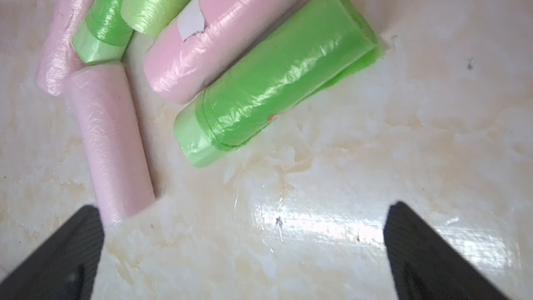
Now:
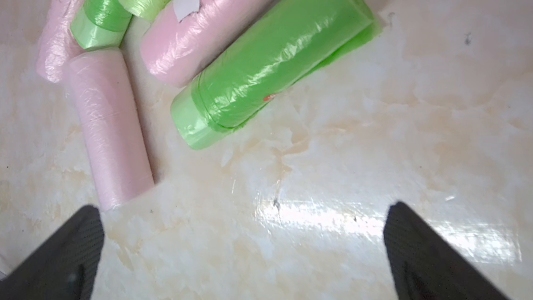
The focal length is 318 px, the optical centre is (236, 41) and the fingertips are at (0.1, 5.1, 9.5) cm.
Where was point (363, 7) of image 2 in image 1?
[367, 30]
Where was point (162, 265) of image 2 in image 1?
[163, 280]
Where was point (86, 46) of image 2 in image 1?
[88, 60]
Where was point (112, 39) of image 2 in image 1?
[114, 53]
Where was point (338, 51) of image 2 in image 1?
[341, 73]
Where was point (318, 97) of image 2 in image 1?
[321, 117]
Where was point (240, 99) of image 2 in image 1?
[244, 119]
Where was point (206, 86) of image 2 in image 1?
[210, 105]
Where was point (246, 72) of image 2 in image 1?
[250, 92]
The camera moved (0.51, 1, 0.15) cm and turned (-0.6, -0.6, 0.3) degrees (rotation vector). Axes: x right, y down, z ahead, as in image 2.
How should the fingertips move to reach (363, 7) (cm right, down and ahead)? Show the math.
In image 1: (367, 30)
Lens distortion: small, but non-square pixels can throw off triangulation
Depth by eye ~ 17.8 cm
Right of the camera = (x - centre x) * depth / focal length = (363 - 236) * 17.8 / 318 = 7.1 cm
Down from the camera = (y - centre y) * depth / focal length = (7 - 41) * 17.8 / 318 = -1.9 cm
From the fingertips = (right, down, depth) - fingertips = (7.1, -1.9, 17.8) - (0.1, 5.1, 9.5) = (7.0, -7.0, 8.3) cm
Between the fingers? no
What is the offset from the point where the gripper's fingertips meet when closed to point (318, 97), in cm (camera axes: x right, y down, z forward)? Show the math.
In image 1: (321, 117)
Lens distortion: small, but non-square pixels can throw off triangulation
Depth by eye ~ 21.4 cm
Right of the camera ~ 5.5 cm
Down from the camera ~ 3.5 cm
From the fingertips = (right, down, depth) - fingertips = (5.5, 3.5, 21.4) - (0.1, 5.1, 9.5) = (5.4, -1.6, 11.9) cm
Between the fingers? no
